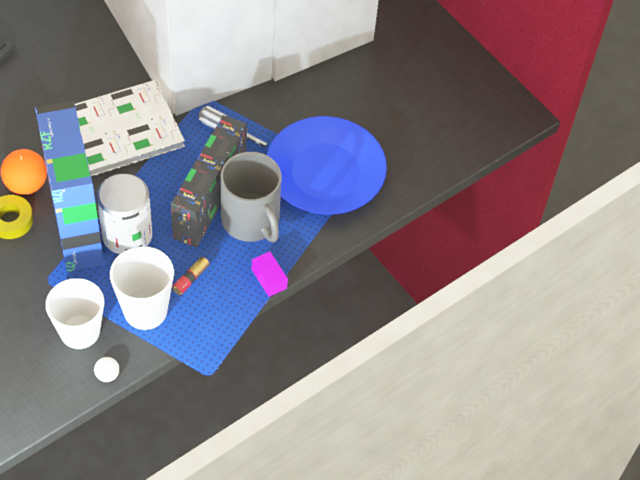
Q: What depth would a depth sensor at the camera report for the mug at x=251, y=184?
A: 2.14 meters
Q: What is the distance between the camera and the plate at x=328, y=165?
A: 2.20 meters
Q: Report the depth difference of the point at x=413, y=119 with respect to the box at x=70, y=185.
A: 0.36 meters
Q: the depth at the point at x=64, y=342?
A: 2.01 meters
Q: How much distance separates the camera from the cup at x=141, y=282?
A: 2.04 meters
